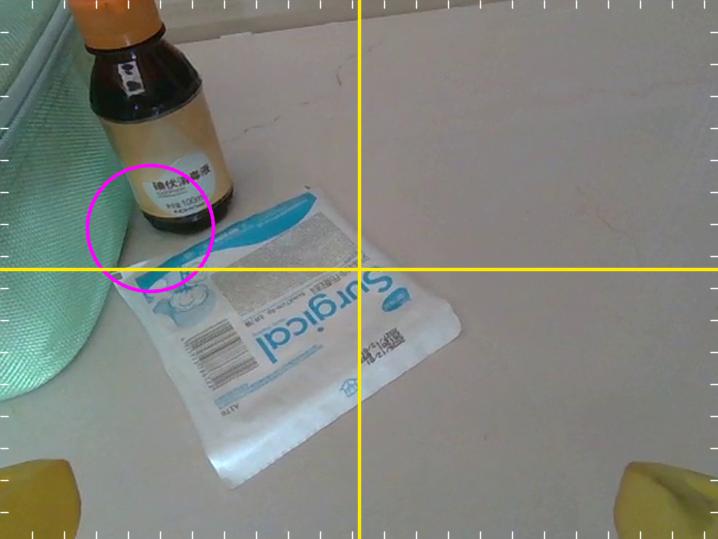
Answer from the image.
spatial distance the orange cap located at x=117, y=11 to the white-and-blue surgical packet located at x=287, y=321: 12.1cm
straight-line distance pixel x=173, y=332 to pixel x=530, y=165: 17.5cm
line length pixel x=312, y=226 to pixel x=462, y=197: 6.8cm
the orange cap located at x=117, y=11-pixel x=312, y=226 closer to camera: The orange cap located at x=117, y=11
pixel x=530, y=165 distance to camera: 25.8cm
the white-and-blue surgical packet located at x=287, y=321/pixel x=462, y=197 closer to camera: The white-and-blue surgical packet located at x=287, y=321
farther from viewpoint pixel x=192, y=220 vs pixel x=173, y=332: Pixel x=192, y=220
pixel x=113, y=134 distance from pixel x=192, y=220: 4.9cm
